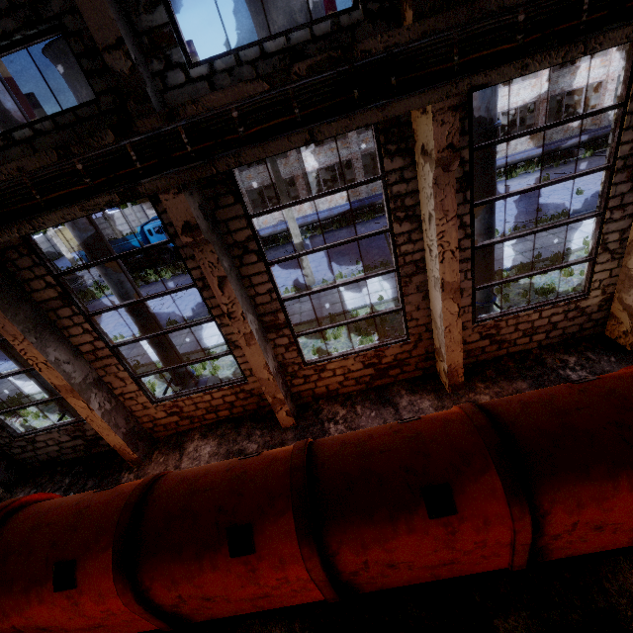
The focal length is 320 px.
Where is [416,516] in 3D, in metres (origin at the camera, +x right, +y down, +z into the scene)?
(1.43, 2.85, 4.50)

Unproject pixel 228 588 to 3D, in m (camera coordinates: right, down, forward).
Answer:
(-1.36, 4.24, 4.93)

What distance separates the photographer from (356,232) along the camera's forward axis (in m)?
21.8

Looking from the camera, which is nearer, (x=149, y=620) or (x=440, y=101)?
(x=440, y=101)

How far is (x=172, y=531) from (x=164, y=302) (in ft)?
59.2

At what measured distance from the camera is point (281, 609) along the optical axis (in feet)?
17.7

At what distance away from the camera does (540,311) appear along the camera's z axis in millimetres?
8016

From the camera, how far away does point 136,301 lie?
24.0 feet

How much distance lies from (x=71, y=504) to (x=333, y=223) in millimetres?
22218

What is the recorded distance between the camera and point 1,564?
532 centimetres

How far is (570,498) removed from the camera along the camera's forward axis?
14.1 feet

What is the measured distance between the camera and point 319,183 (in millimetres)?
34000

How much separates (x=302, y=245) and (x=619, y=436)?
44.1 ft

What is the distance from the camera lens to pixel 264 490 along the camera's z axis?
5.05 meters

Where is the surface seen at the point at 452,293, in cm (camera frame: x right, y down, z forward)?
(288, -49, 670)

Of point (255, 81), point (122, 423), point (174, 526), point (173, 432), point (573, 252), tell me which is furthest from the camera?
point (573, 252)

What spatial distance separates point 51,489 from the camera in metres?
9.12

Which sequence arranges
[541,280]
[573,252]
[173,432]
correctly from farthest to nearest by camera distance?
[573,252] → [541,280] → [173,432]

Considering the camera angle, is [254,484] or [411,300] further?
[411,300]

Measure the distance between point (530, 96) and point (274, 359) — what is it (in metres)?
27.0

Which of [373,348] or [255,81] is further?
[373,348]

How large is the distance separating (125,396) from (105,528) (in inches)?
163

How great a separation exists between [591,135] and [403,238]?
82.1 ft
